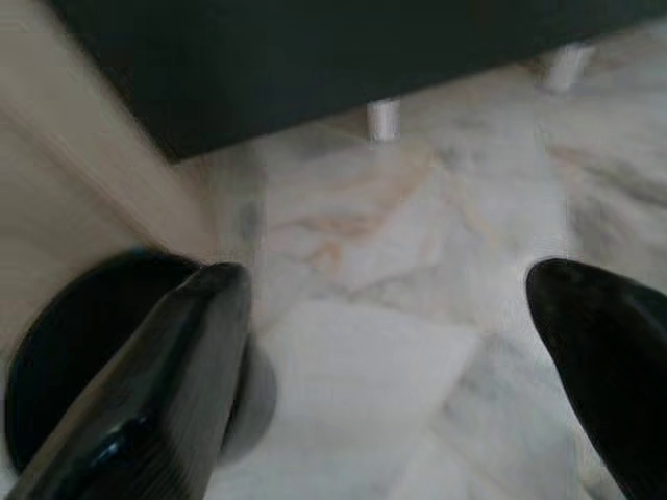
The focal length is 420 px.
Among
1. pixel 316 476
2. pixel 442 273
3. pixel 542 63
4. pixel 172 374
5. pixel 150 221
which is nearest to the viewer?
pixel 172 374

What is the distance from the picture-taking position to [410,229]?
0.816m

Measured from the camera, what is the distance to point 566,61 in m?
0.832

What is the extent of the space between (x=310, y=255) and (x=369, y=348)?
0.211 m

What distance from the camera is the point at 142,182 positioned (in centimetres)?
55.1

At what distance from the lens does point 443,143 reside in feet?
2.898

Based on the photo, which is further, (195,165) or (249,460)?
(195,165)

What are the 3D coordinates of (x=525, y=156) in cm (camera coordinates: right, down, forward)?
(39.1, -18.4, 85.4)

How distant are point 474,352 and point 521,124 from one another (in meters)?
0.495

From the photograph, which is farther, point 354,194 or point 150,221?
point 354,194

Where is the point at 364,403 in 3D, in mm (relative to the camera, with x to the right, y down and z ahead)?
(51, 253, 686)

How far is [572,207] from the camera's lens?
80.7 centimetres

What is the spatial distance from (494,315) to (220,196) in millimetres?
585

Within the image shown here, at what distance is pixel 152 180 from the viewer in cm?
58.4

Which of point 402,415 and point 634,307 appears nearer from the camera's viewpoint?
point 634,307

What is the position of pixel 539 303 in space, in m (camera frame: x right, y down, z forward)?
(0.046, 0.013, 0.094)

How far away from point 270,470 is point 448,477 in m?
0.272

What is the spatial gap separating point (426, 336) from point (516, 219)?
293 millimetres

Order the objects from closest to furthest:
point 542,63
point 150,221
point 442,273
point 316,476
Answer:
point 150,221
point 316,476
point 442,273
point 542,63

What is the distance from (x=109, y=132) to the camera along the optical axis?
50.1cm

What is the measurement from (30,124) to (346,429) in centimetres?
57.6

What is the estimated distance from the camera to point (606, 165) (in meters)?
0.832

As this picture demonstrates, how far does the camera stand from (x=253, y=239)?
33.25 inches
